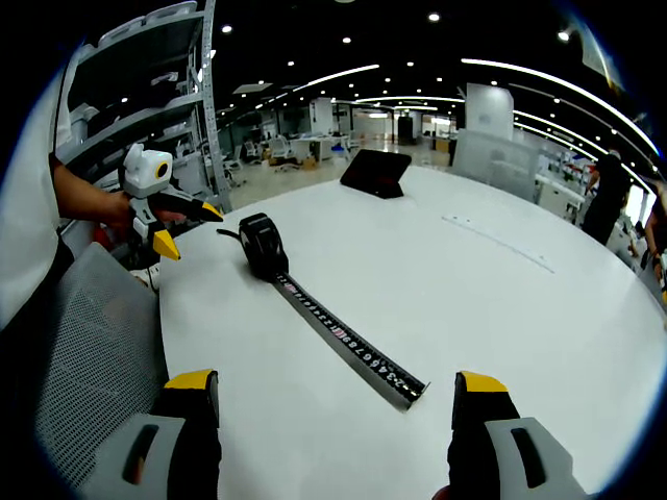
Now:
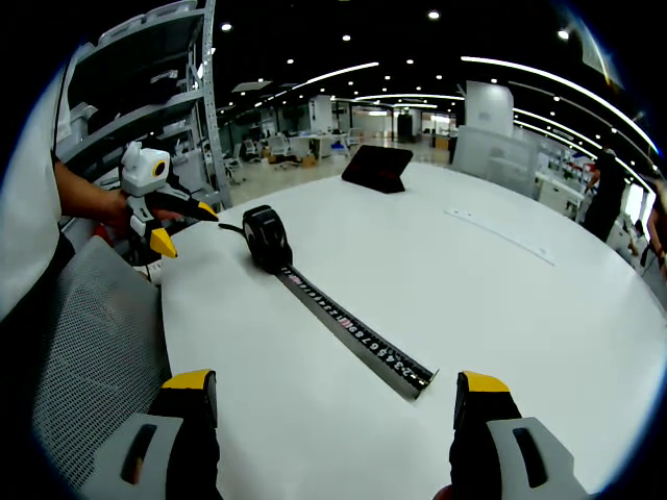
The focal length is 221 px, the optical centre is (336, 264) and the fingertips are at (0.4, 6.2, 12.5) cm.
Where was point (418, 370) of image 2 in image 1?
[410, 381]
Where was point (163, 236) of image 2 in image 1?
[165, 238]
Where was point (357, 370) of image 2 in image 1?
[351, 379]
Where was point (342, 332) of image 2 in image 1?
[335, 342]
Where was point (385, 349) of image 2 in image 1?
[377, 360]
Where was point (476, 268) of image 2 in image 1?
[473, 276]
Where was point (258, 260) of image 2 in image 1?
[255, 269]
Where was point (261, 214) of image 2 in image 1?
[256, 222]
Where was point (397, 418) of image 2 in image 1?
[389, 427]
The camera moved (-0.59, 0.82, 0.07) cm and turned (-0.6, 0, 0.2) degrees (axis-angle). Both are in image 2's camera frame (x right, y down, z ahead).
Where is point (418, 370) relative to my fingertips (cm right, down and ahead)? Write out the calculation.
Match in image 1: (410, 381)
Lens distortion: too large to triangulate
Estimated depth ≈ 16.4 cm
Right of the camera ≈ 7.0 cm
Down from the camera ≈ 9.1 cm
From the fingertips = (right, down, depth) - fingertips = (7.0, 9.1, 16.4) - (0.4, 6.2, 12.5) = (6.6, 2.9, 3.9) cm
Is that point where the fingertips would close? no
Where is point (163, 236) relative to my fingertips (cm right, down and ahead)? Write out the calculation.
Match in image 1: (165, 238)
Lens distortion: too large to triangulate
Estimated depth ≈ 21.4 cm
Right of the camera ≈ -21.8 cm
Down from the camera ≈ -3.5 cm
From the fingertips = (right, down, depth) - fingertips = (-21.8, -3.5, 21.4) - (0.4, 6.2, 12.5) = (-22.2, -9.7, 8.9) cm
Is that point where the fingertips would close? no
